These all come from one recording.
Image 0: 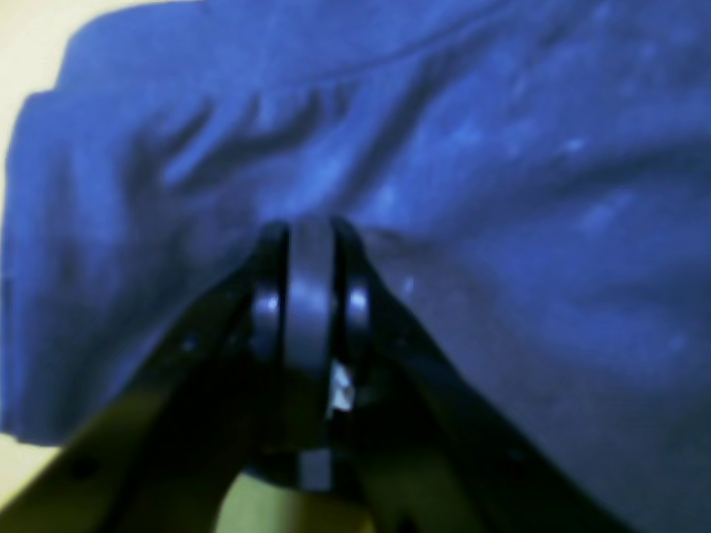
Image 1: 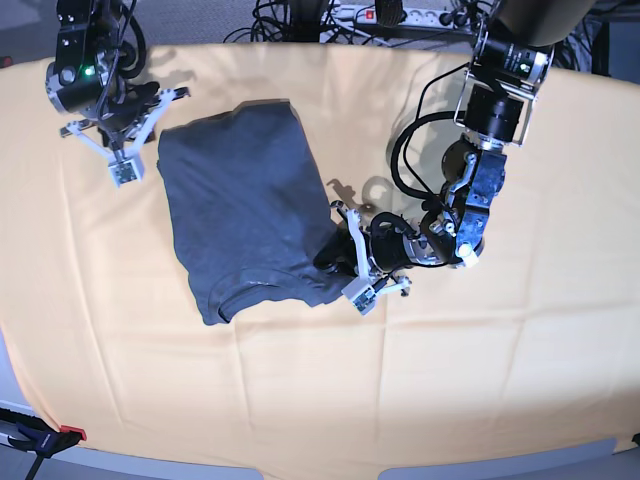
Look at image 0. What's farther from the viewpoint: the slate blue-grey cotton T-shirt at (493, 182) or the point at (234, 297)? slate blue-grey cotton T-shirt at (493, 182)
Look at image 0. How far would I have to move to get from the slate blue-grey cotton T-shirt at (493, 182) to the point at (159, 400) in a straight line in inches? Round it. 4
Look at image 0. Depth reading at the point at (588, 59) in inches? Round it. 6
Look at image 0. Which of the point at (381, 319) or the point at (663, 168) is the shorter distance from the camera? point at (381, 319)
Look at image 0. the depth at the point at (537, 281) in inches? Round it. 5
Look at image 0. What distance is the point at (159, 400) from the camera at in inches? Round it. 3
